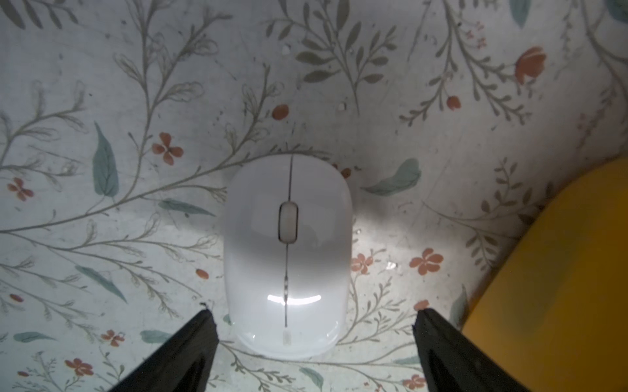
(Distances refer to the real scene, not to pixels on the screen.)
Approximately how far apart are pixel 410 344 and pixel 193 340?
0.424ft

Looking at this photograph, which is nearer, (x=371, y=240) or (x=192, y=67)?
(x=192, y=67)

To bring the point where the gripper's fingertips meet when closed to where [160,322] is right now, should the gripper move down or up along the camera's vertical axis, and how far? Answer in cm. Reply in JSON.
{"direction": "down", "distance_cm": 2.7}

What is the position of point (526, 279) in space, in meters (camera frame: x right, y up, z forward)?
(0.095, -0.035, 0.098)

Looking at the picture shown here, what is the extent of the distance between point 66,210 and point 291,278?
0.130 meters

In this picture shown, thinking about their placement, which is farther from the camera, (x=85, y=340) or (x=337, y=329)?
(x=85, y=340)

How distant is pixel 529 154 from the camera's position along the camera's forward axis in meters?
0.099

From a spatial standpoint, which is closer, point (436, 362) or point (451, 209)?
point (436, 362)

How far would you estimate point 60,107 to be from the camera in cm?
10.1

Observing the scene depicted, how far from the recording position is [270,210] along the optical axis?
9.0cm

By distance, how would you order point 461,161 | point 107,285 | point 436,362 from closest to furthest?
1. point 436,362
2. point 461,161
3. point 107,285

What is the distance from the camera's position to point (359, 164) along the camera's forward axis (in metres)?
0.104

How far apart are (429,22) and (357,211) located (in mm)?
79

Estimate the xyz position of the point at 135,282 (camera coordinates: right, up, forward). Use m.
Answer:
(-0.108, -0.050, 0.134)

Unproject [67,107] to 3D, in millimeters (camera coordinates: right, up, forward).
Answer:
(-113, 38, 101)

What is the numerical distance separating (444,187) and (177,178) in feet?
0.432

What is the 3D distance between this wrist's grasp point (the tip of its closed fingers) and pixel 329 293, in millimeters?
13

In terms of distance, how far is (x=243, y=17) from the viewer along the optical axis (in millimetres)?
87

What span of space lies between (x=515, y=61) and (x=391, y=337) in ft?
0.486

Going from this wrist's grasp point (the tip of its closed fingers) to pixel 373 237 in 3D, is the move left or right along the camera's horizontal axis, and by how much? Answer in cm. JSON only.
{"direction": "right", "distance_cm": 3.2}

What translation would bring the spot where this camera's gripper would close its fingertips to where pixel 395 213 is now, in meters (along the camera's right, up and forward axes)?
(0.041, 0.042, 0.016)

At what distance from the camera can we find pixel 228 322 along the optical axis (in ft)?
0.465

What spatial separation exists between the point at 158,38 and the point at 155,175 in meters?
0.057

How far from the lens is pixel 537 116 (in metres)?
0.094

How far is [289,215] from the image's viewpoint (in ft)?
0.295

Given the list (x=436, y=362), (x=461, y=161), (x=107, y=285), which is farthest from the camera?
(x=107, y=285)

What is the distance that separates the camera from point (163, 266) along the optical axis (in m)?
0.129
